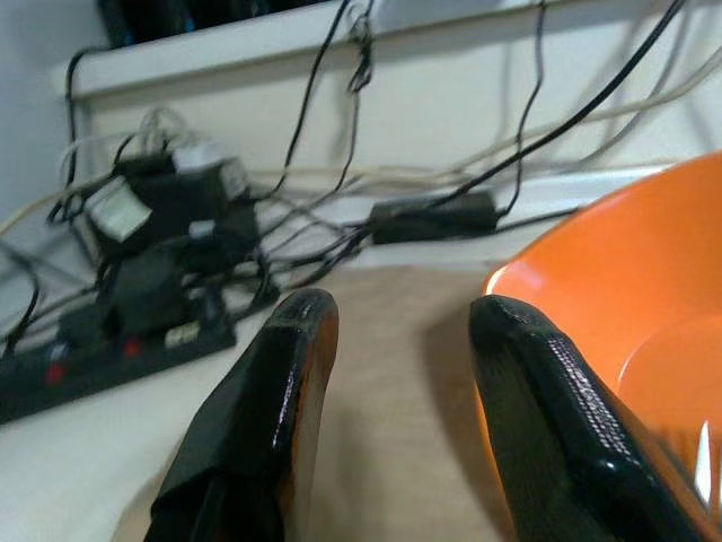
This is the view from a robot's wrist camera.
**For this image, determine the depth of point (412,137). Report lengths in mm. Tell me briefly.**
The depth is 503 mm.

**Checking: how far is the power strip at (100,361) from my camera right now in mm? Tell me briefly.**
I'd estimate 342 mm.

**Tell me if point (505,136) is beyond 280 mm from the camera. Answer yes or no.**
Yes

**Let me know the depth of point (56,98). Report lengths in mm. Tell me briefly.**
I'd say 537 mm.

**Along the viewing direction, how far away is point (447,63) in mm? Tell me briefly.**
I'd estimate 464 mm.

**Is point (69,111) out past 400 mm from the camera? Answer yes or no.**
Yes

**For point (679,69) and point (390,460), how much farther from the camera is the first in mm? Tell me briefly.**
Point (679,69) is 191 mm farther back.

